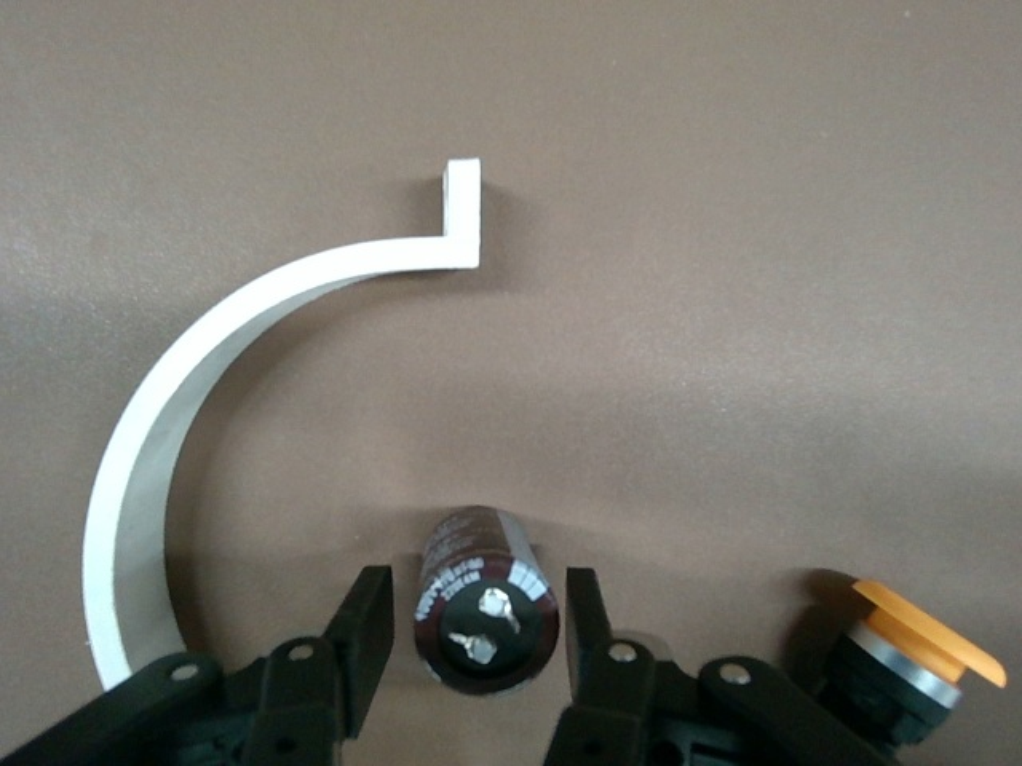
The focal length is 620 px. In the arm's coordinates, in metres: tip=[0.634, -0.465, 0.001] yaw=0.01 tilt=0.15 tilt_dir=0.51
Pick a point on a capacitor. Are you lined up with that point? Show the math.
Capacitor: at (479, 594)
Going straight down, the gripper lands at: (477, 623)
Gap right in the image ~ -0.002 m
Gap up in the image ~ 0.023 m
Image right, in the arm's axes = (cos(yaw), sin(yaw)) = (cos(0.01), sin(0.01)) = (1.000, 0.010)
Image up, in the arm's axes = (-sin(yaw), cos(yaw)) = (-0.010, 1.000)
Move = gap right * image right + gap up * image up = -0.002 * (1.000, 0.010) + 0.023 * (-0.010, 1.000) = (-0.002, 0.023) m
Goal = tip + move = (0.634, -0.465) + (-0.002, 0.023) = (0.632, -0.442) m
Length of the move = sqrt((-0.002)**2 + 0.023**2) = 0.023 m
Lined up (within 0.02 m)? 0.023 >= 0.02, so no
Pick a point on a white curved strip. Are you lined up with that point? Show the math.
White curved strip: at (178, 399)
Going straight down, the gripper lands at: (477, 623)
Gap right in the image ~ -0.067 m
Gap up in the image ~ 0.062 m
Image right, in the arm's axes = (cos(yaw), sin(yaw)) = (cos(0.01), sin(0.01)) = (1.000, 0.010)
Image up, in the arm's axes = (-sin(yaw), cos(yaw)) = (-0.010, 1.000)
Move = gap right * image right + gap up * image up = -0.067 * (1.000, 0.010) + 0.062 * (-0.010, 1.000) = (-0.068, 0.061) m
Goal = tip + move = (0.634, -0.465) + (-0.068, 0.061) = (0.566, -0.404) m
Length of the move = sqrt((-0.068)**2 + 0.061**2) = 0.091 m
Lined up (within 0.02 m)? 0.091 >= 0.02, so no
